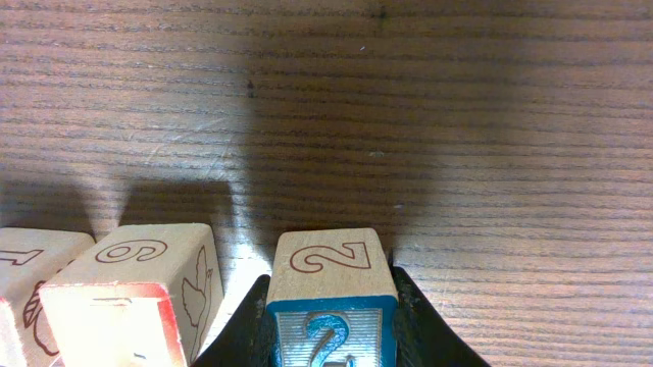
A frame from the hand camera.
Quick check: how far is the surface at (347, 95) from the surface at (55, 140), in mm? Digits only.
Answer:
84
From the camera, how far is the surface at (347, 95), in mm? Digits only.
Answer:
88
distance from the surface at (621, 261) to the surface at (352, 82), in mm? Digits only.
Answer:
102
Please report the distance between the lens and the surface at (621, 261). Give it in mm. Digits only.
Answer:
103
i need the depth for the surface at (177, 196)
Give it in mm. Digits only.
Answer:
99
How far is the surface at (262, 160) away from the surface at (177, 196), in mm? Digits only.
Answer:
29
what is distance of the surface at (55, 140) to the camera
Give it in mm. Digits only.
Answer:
94
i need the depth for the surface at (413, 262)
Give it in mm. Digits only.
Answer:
105
